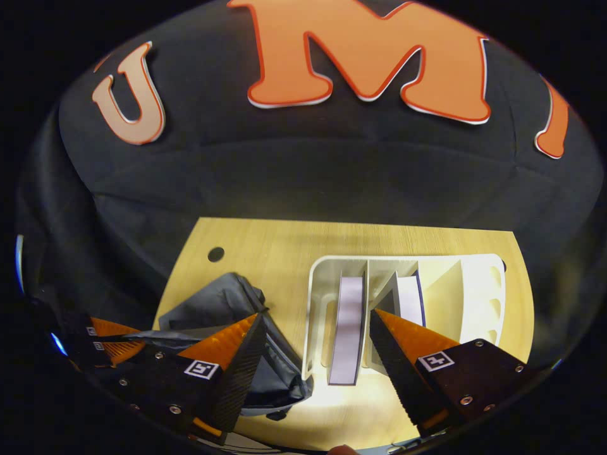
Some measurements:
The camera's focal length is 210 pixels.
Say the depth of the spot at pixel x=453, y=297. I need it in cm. Approx. 26.3 centimeters
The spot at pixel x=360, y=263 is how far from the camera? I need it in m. Approx. 0.299 meters
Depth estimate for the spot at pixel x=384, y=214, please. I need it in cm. Approx. 48.5 centimeters
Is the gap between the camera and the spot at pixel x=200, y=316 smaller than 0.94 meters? Yes
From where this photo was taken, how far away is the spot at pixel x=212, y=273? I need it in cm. Approx. 53.3 centimeters
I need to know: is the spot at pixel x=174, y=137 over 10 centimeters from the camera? Yes
